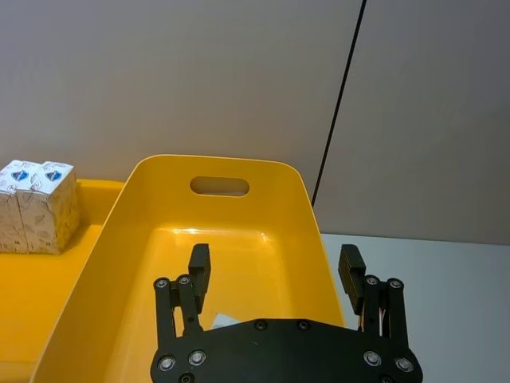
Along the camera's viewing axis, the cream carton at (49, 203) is 34.2 cm out.
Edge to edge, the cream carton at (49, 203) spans 6.6 cm.
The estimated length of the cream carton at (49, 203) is 11.1 cm.
